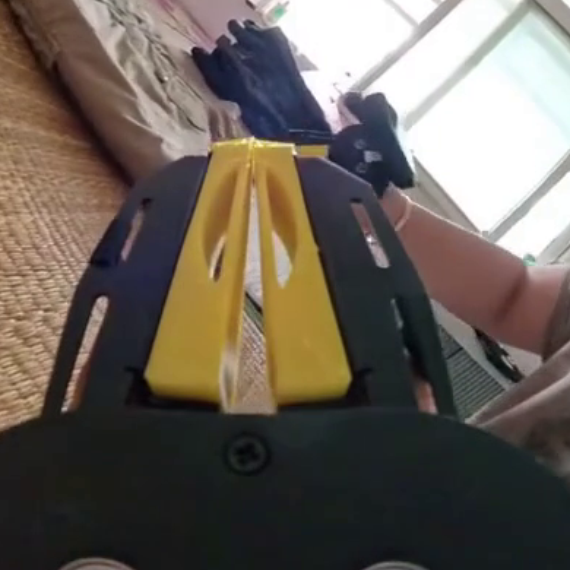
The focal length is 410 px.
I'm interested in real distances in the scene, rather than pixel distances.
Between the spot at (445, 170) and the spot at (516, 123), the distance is 66 cm.
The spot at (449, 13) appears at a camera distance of 245 cm.
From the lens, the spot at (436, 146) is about 275 cm away.
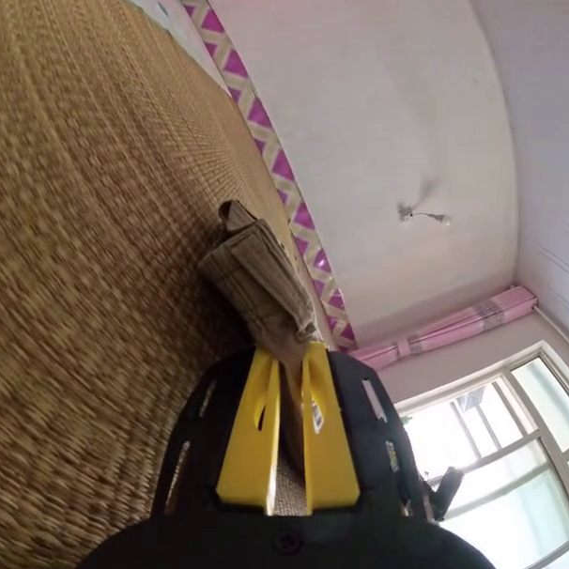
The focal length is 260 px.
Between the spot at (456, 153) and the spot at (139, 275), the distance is 338 cm.
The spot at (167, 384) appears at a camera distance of 23 cm.
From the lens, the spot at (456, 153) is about 246 cm away.
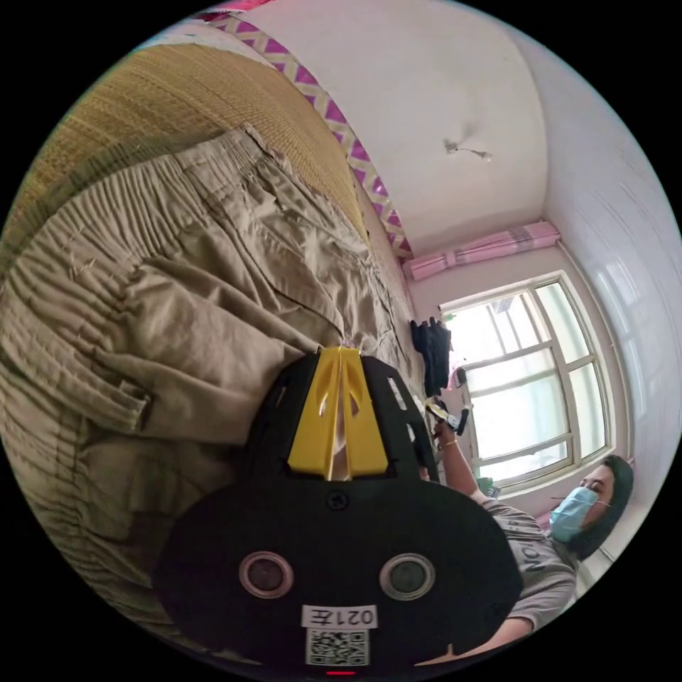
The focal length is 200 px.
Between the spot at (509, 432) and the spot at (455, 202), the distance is 353 cm.
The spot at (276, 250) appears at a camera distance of 26 cm.
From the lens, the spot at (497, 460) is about 209 cm away.
